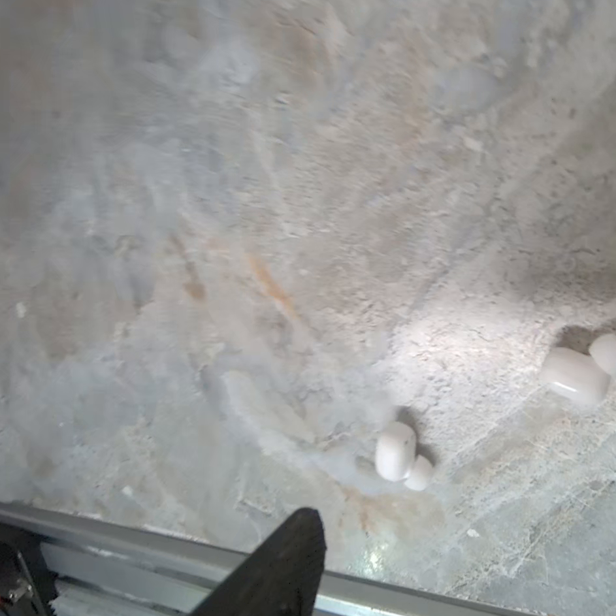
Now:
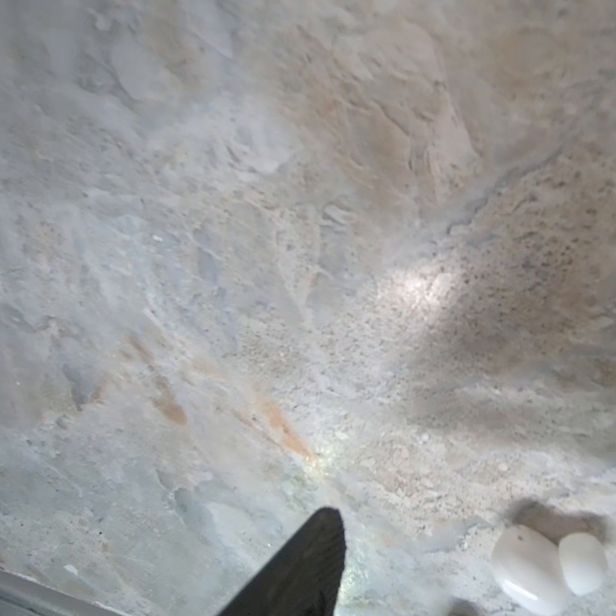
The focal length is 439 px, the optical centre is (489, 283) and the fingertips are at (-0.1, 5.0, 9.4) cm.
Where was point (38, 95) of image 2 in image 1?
[123, 73]
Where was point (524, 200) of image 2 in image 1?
[377, 54]
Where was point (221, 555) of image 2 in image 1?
[234, 428]
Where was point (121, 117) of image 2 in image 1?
[166, 73]
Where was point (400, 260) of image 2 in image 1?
[320, 118]
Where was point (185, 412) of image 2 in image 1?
[205, 289]
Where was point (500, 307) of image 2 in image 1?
[378, 131]
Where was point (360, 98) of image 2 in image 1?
[286, 20]
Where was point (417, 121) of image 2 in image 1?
[317, 24]
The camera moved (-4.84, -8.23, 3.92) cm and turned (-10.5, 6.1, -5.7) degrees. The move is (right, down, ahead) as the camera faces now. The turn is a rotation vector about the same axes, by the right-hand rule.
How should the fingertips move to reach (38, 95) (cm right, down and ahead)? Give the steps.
Match in image 1: (123, 73)
Lens distortion: small
Without the rotation = (123, 73) rotated by (10.5, -6.1, 5.7) degrees = (11, -118)
Disparity in y = -118 - 95 = -213 px
Pixels from centre = -118 - 283 = -401 px
Depth = (focal length * move down - pixels from centre * move ahead) / disparity = (439 * (-8.23) - (-401) * 3.92) / (-213) = (-3612.97 - (-1571.92)) / (-213) = -2041.05 / (-213) = 9.6 cm
Right of the camera ≈ -9.8 cm
Down from the camera ≈ -3.9 cm
From the fingertips = (right, down, depth) - fingertips = (-9.8, -3.9, 9.6) - (-0.1, 5.0, 9.4) = (-9.7, -8.9, 0.2) cm
Is that point where the fingertips would close? no
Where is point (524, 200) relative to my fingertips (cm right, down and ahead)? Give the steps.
Match in image 1: (377, 54)
Lens distortion: small
Without the rotation = (377, 54) rotated by (10.5, -6.1, 5.7) degrees = (339, -86)
Disparity in y = -86 - 200 = -286 px
Pixels from centre = -86 - 283 = -369 px
Depth = (focal length * move down - pixels from centre * move ahead) / disparity = (439 * (-8.23) - (-369) * 3.92) / (-286) = (-3612.97 - (-1446.48)) / (-286) = -2166.49 / (-286) = 7.6 cm
Right of the camera = (x - centre x) * depth / focal length = (524 - 489) * 7.6 / 439 = 0.6 cm
Down from the camera = (y - centre y) * depth / focal length = (200 - 283) * 7.6 / 439 = -1.4 cm
From the fingertips = (right, down, depth) - fingertips = (0.6, -1.4, 7.6) - (-0.1, 5.0, 9.4) = (0.7, -6.4, -1.8) cm
Is that point where the fingertips would close? no
